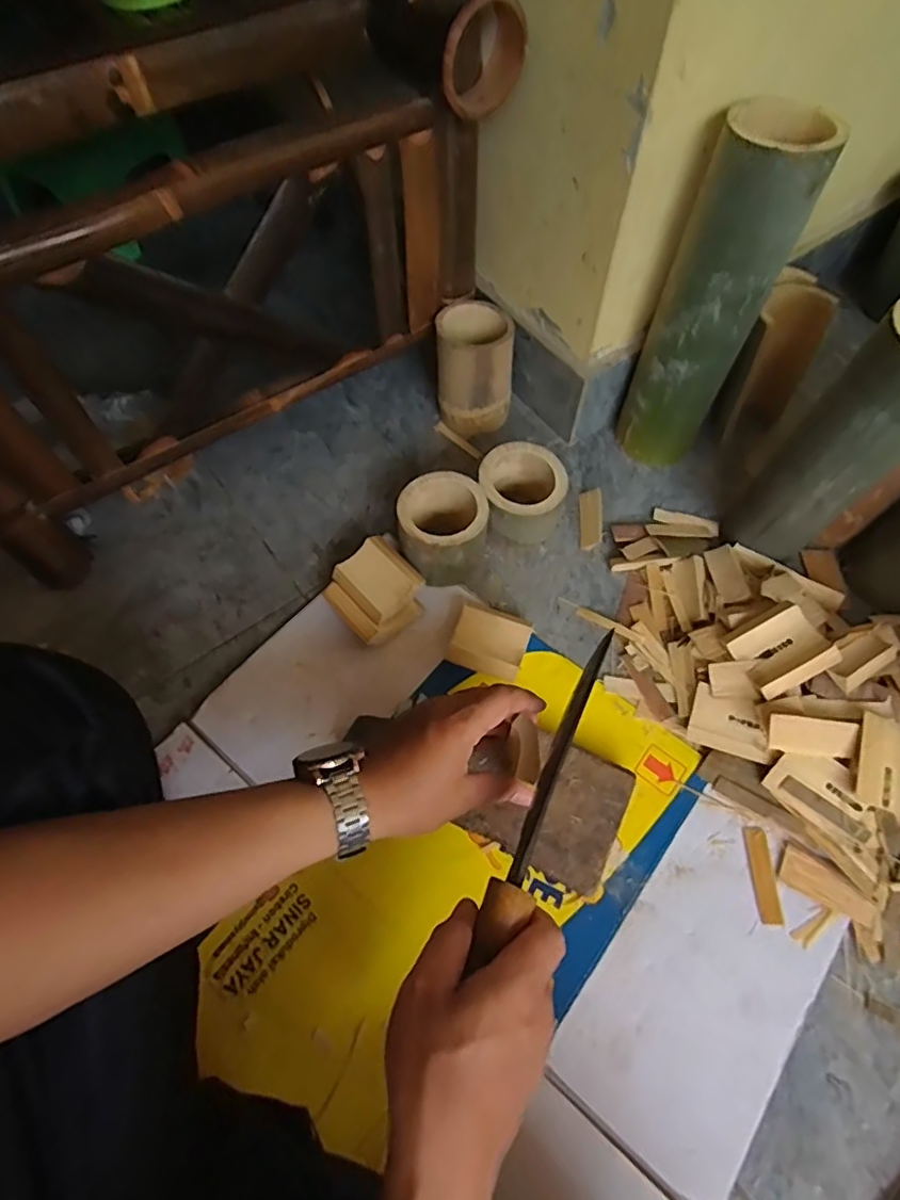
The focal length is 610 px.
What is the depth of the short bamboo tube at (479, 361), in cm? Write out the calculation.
Opposite edges: (469, 299), (469, 439)
Physical size ≈ 16.3 cm
Size in the image = 439 - 299 = 140 px
Distance = focal length × physical size / size in the image = 610 × 16.3 / 140 = 71.0 cm
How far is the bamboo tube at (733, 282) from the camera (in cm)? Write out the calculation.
Opposite edges: (799, 102), (628, 455)
Physical size ≈ 39.0 cm
Size in the image = √((799 - 628)² + (455 - 102)²) = 392 px
Distance = focal length × physical size / size in the image = 610 × 39.0 / 392 = 60.7 cm
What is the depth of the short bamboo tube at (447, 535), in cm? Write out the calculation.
Opposite edges: (442, 471), (442, 586)
Physical size ≈ 11.8 cm
Size in the image = 586 - 471 = 115 px
Distance = focal length × physical size / size in the image = 610 × 11.8 / 115 = 62.6 cm
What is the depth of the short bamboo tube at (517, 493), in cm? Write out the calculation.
Opposite edges: (523, 441), (523, 545)
Physical size ≈ 11.0 cm
Size in the image = 545 - 441 = 104 px
Distance = focal length × physical size / size in the image = 610 × 11.0 / 104 = 64.5 cm
